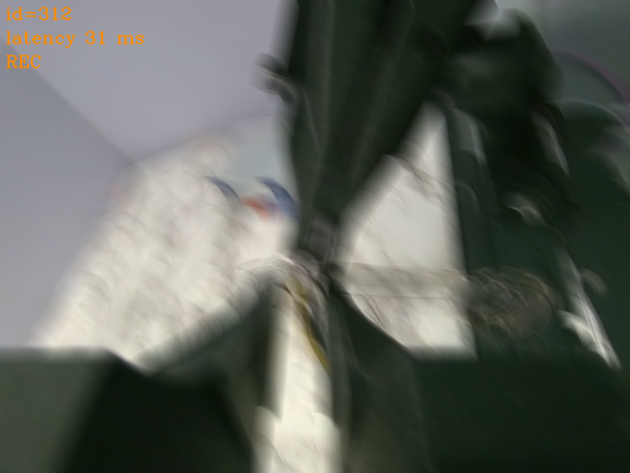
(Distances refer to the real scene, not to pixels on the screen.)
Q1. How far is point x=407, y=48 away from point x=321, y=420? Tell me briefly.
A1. Somewhere around 32.7 cm.

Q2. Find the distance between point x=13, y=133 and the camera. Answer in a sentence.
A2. It's 69.8 cm away.

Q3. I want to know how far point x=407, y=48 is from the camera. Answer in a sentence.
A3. Point x=407, y=48 sits about 12.2 cm away.

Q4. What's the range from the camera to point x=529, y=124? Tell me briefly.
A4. Close to 38.2 cm.

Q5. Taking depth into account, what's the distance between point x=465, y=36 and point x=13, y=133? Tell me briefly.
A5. Somewhere around 83.5 cm.

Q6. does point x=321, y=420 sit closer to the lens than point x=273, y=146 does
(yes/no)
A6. Yes

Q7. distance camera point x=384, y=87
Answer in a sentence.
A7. I'd say 12.4 cm.

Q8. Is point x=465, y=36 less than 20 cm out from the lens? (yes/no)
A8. Yes

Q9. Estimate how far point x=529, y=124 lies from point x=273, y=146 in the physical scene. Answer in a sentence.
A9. I get 36.9 cm.

